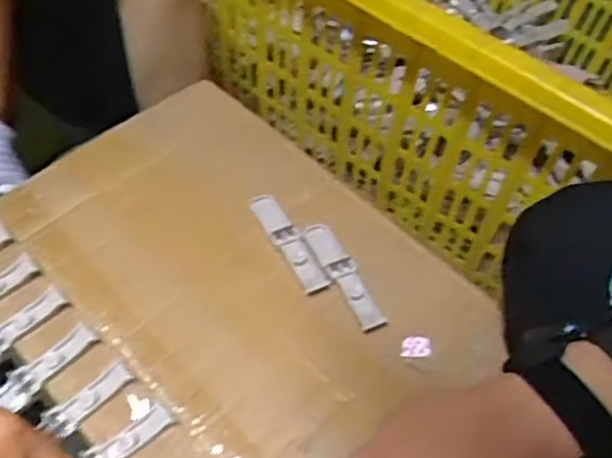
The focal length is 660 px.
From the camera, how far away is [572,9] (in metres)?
1.066

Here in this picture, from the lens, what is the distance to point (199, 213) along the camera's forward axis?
1.766ft

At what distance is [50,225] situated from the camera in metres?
0.516

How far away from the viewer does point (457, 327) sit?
19.18 inches

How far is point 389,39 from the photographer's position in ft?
1.991

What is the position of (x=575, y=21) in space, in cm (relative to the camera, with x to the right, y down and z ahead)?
(42.3, -32.5, 106.1)

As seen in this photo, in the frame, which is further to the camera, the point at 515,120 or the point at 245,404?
the point at 515,120

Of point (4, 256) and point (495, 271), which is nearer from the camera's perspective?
point (4, 256)

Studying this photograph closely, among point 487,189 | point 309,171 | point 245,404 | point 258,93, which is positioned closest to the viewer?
point 245,404

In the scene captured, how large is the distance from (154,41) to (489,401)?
49.4 centimetres

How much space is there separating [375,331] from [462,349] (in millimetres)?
64

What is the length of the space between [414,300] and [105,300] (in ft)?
0.747

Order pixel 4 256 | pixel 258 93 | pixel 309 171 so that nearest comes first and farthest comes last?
pixel 4 256 < pixel 309 171 < pixel 258 93

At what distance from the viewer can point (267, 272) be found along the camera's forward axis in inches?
19.76

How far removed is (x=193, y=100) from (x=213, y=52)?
29.3cm

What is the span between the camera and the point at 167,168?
56.2 cm

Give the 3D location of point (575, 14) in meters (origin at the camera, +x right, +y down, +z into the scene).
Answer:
(0.422, -0.336, 1.059)

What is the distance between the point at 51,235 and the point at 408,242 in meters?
0.278

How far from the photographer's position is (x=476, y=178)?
2.255 feet

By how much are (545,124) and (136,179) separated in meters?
0.348

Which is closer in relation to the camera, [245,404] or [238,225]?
[245,404]

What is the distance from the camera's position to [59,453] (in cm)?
38.2

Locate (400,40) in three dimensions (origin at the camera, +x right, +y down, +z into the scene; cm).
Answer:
(8.4, -16.8, 59.9)
